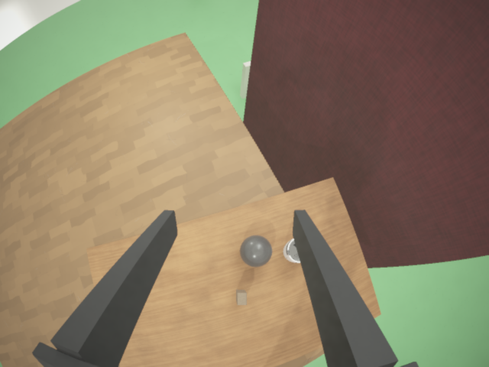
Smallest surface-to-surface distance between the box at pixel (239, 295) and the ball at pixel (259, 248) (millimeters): 52 mm
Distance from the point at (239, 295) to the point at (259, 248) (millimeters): 98 mm
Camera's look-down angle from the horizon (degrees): 70°
